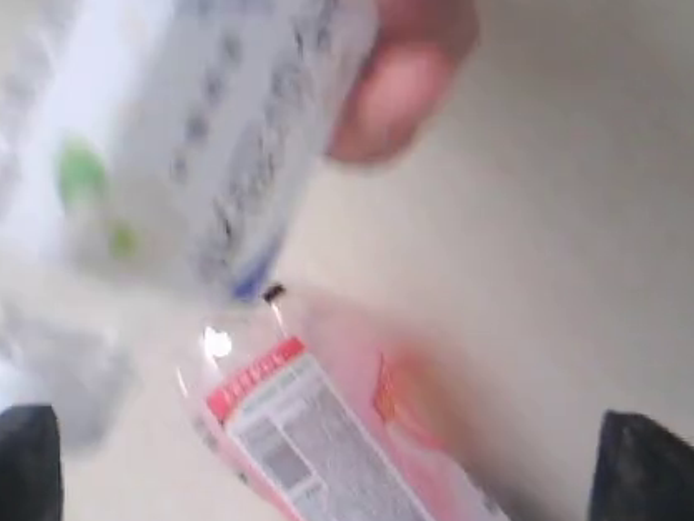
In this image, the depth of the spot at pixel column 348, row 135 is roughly 139 mm.
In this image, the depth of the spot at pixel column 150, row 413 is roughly 354 mm.
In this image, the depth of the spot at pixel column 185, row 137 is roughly 112 mm.
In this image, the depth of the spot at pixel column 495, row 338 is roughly 271 mm.
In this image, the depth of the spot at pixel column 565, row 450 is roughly 269 mm.
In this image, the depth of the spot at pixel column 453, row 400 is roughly 284 mm.
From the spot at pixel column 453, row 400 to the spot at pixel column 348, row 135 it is 165 mm.
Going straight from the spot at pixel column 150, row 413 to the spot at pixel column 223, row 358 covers 120 mm.
